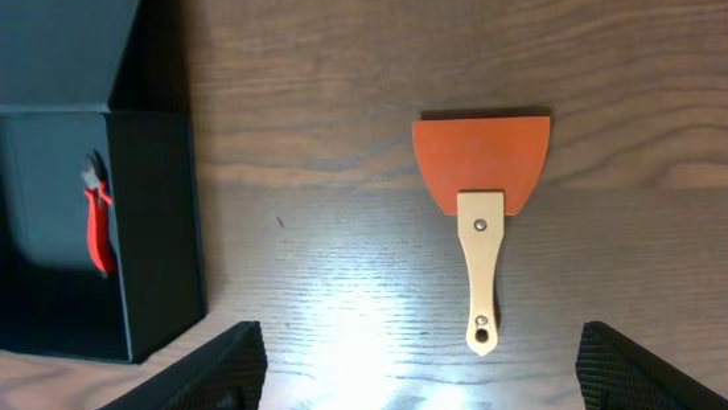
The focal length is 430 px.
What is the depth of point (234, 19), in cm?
33.6
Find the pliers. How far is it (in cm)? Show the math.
Pixel: (95, 179)
Endpoints: (94, 152), (104, 275)
Size in the image = √((104 - 94)² + (275 - 152)²) = 123 px
Real size ≈ 10.9 cm
Depth = focal length × real size / size in the image = 430 × 10.9 / 123 = 38.1 cm
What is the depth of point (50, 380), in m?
0.429
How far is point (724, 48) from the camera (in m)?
0.286
